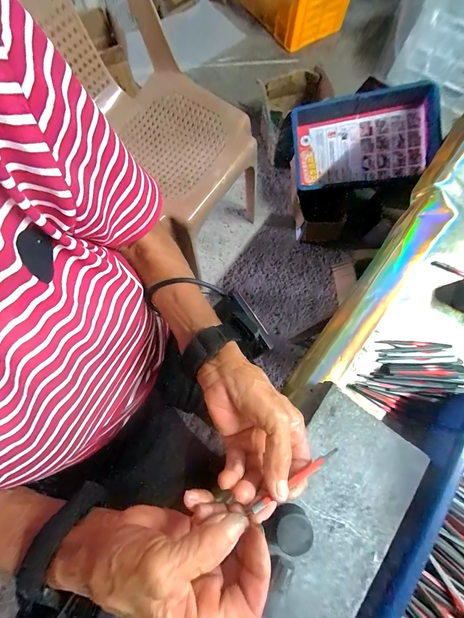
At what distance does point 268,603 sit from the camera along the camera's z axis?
0.249 metres

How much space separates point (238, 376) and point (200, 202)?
18.86 inches

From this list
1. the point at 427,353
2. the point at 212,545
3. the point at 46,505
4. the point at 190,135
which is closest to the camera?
the point at 212,545

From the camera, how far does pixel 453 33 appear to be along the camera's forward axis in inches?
34.15

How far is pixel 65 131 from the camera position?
0.160m

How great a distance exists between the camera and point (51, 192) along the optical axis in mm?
168

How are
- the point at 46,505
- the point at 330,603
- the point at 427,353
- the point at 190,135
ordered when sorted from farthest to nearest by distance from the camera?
the point at 190,135 → the point at 427,353 → the point at 330,603 → the point at 46,505

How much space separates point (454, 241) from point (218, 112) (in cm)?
57.1

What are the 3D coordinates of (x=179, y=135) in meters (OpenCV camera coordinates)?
(-0.133, -0.440, 0.648)

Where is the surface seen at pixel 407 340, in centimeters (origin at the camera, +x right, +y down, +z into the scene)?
(25.6, 4.5, 37.4)

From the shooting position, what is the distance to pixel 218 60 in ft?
3.535

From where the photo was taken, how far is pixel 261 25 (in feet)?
3.795

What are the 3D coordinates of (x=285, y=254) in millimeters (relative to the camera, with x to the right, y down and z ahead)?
(205, -208, 981)

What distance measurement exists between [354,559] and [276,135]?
109.9 centimetres

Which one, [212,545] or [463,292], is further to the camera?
[463,292]

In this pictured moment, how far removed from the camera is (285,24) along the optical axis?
1.026m

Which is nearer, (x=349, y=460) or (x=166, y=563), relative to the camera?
(x=166, y=563)

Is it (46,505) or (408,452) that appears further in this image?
(408,452)

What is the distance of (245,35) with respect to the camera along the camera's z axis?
1177 mm

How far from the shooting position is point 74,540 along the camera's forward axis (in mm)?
176

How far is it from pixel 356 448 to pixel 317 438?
0.045 m

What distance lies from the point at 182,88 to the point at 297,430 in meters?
0.785

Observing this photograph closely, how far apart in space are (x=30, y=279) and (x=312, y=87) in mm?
1128
